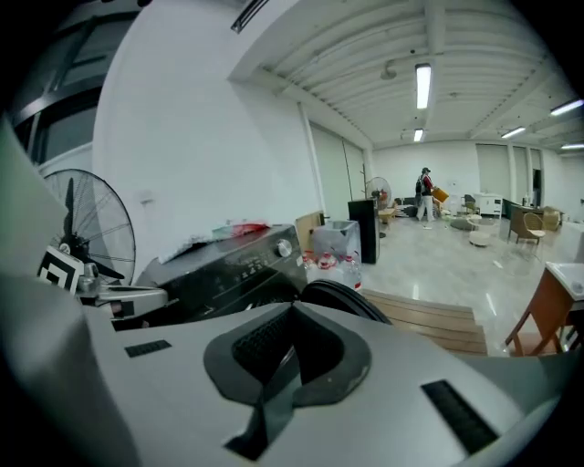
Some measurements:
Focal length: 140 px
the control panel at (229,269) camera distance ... 14.1 inches
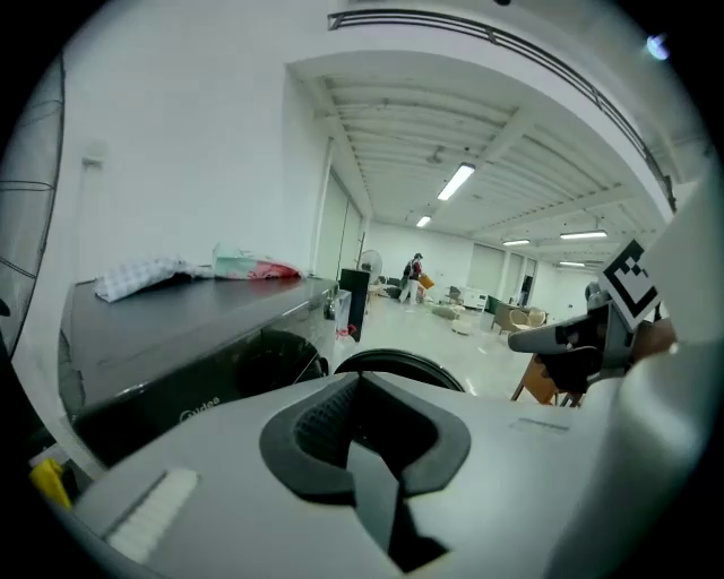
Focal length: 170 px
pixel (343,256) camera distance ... 149.8 inches
